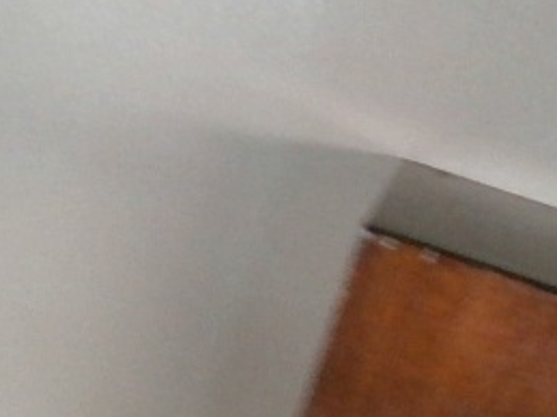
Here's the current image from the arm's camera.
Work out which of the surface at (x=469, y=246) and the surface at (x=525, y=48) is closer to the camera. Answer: the surface at (x=469, y=246)
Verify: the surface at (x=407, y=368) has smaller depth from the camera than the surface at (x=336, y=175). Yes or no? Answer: yes
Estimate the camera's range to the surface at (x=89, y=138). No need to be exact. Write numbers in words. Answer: fifty-four centimetres
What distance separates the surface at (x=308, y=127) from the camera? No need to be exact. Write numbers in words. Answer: fifty-one centimetres
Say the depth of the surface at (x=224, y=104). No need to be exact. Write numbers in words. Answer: fifty-two centimetres
